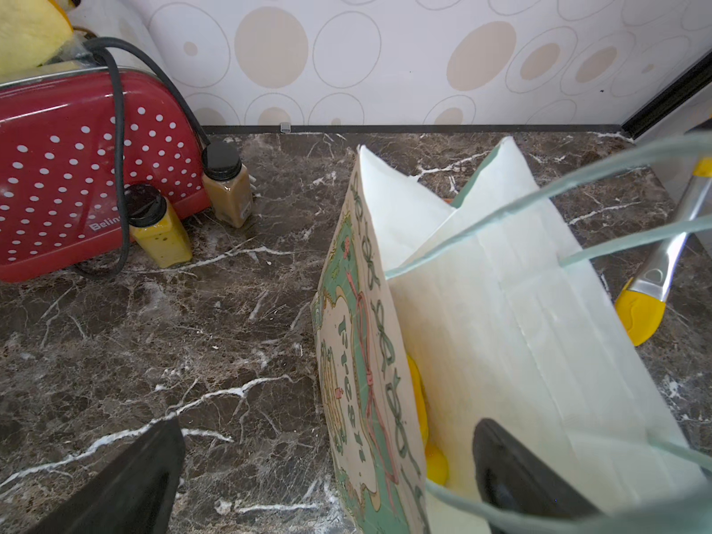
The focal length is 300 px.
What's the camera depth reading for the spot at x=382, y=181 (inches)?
6.0 inches
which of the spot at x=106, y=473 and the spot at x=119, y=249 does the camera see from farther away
the spot at x=119, y=249
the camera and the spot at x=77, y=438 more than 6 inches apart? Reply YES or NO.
YES
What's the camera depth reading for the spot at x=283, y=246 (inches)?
16.1 inches
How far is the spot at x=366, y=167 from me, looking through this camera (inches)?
5.8 inches
